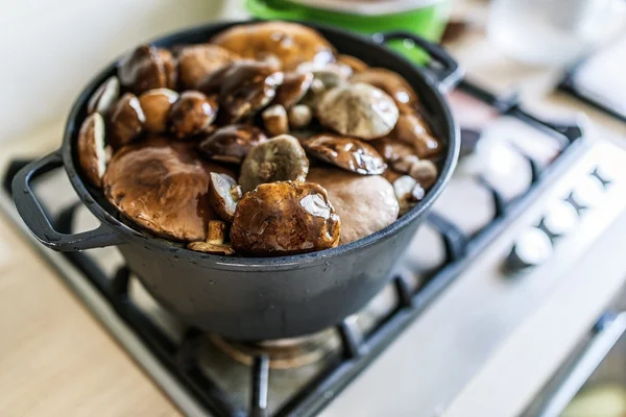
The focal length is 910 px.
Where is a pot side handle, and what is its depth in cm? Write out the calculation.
Location: (43, 221)
Edges: (17, 174), (88, 248)
Apparent size = sqrt((88 - 17)^2 + (248 - 174)^2) = 103 px
True size: about 6.6 cm
Depth = focal length * true size / apparent size = 910 * 6.6 / 103 = 58.3 cm
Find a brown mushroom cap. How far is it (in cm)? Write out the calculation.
Location: (162, 188)
Edges: (113, 157), (213, 218)
Apparent size = sqrt((213 - 113)^2 + (218 - 157)^2) = 117 px
True size: about 7.6 cm
Depth = focal length * true size / apparent size = 910 * 7.6 / 117 = 59.1 cm
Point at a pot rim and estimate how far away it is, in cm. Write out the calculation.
Location: (259, 261)
Edges: (68, 173), (453, 167)
Apparent size = sqrt((453 - 68)^2 + (173 - 167)^2) = 385 px
True size: about 24.1 cm
Depth = focal length * true size / apparent size = 910 * 24.1 / 385 = 57.0 cm
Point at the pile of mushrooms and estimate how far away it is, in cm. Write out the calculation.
Location: (256, 144)
Edges: (80, 135), (440, 150)
Apparent size = sqrt((440 - 80)^2 + (150 - 135)^2) = 360 px
True size: about 24.6 cm
Depth = focal length * true size / apparent size = 910 * 24.6 / 360 = 62.2 cm
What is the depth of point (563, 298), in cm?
76.2
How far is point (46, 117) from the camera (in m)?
0.925
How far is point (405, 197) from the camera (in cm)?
62.6
